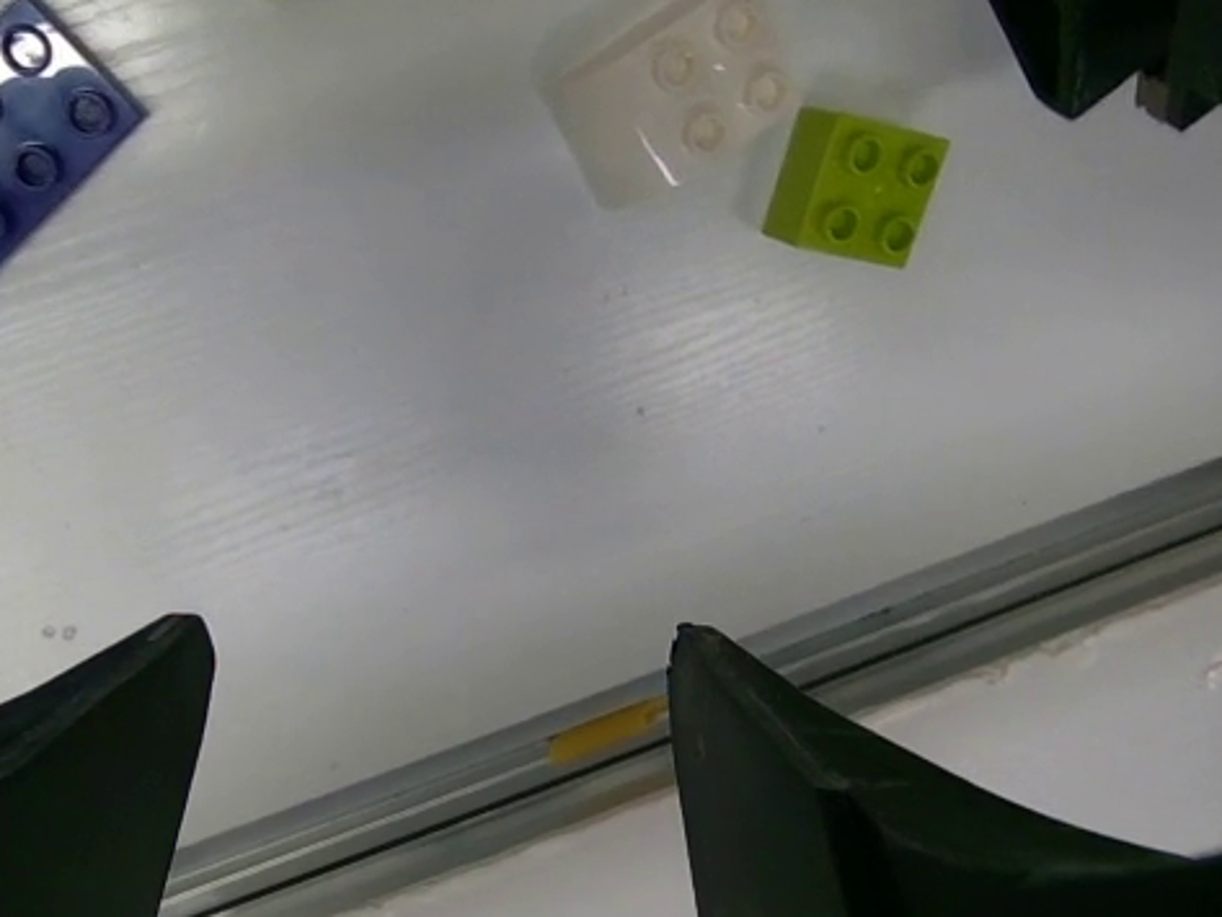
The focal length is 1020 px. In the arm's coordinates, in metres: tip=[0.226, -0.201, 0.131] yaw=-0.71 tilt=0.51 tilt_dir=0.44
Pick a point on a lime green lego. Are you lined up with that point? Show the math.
Lime green lego: pixel (861, 176)
Spot straight below the gripper: (341, 404)
Offset right in the picture ≈ 0.123 m
Offset up in the picture ≈ 0.055 m
Picture right, in the arm's axes = (cos(yaw), sin(yaw)) = (cos(-0.71), sin(-0.71)) = (0.758, -0.652)
Picture up, in the arm's axes = (-sin(yaw), cos(yaw)) = (0.652, 0.758)
Move = offset right × picture right + offset up × picture up = 0.123 × (0.758, -0.652) + 0.055 × (0.652, 0.758) = (0.129, -0.039) m
Goal = tip + move = (0.226, -0.201) + (0.129, -0.039) = (0.355, -0.240) m
Length of the move = √(0.129² + (-0.039)²) = 0.135 m
Lined up (within 0.02 m)? 0.135 ≥ 0.02, so no
